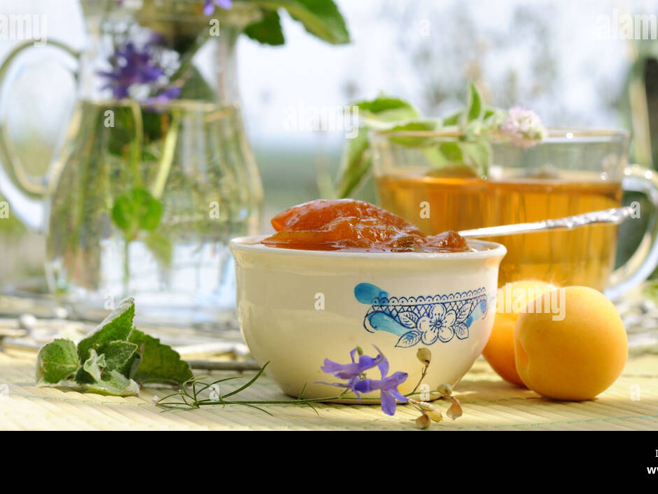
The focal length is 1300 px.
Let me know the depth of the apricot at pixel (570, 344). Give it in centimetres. 50 cm
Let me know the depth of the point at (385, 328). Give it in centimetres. 49 cm
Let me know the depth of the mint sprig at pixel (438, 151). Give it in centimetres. 59 cm
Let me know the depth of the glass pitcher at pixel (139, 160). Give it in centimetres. 61 cm
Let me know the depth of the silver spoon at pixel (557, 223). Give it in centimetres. 56 cm
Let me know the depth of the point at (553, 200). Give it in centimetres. 58 cm
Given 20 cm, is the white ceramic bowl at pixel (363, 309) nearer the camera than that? No
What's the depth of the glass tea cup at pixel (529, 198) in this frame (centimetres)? 58 cm
